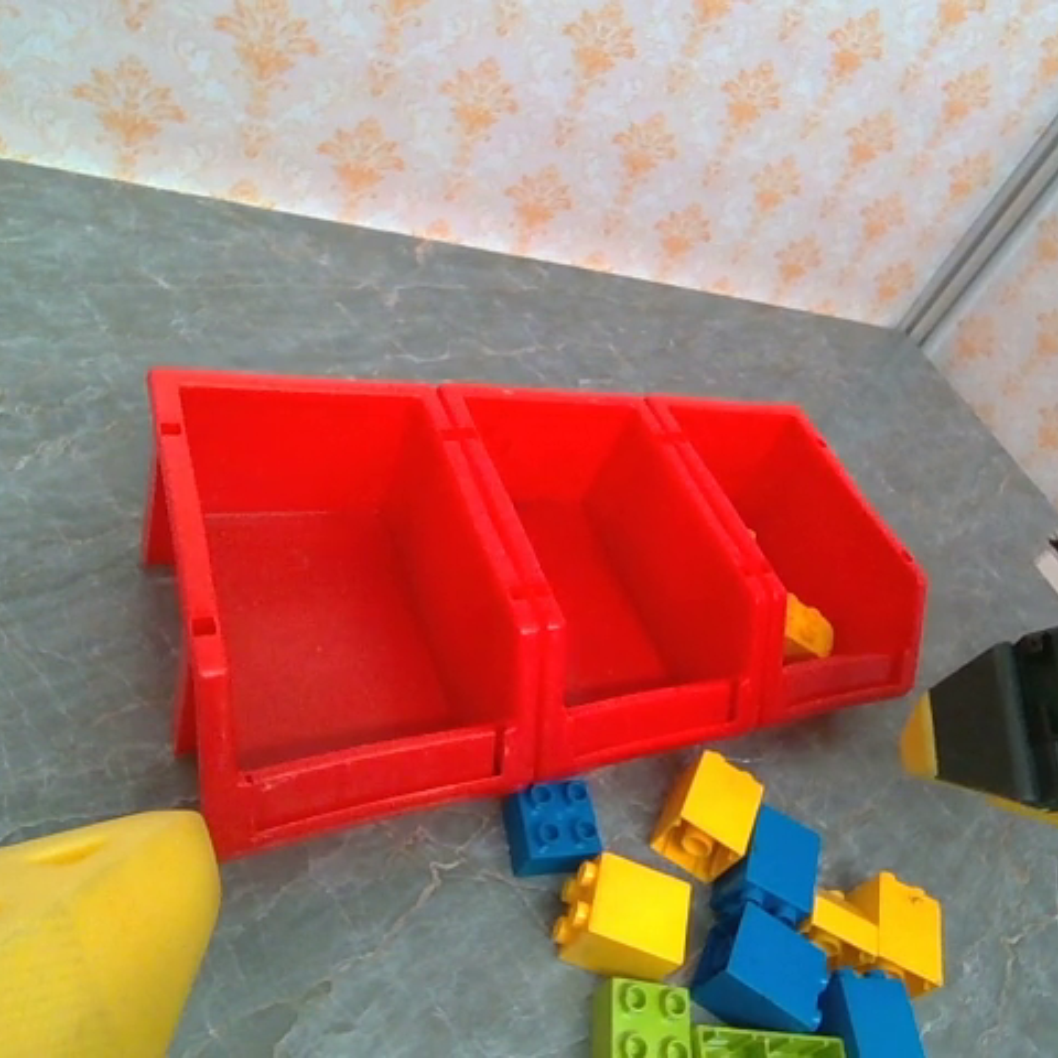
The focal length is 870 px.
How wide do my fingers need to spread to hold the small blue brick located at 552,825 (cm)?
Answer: 3.5 cm.
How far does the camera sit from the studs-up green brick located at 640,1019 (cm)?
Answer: 30.7 cm.
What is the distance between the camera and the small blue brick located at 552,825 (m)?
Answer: 0.342 m.
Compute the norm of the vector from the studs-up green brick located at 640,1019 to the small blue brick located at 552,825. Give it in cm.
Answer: 7.6 cm.
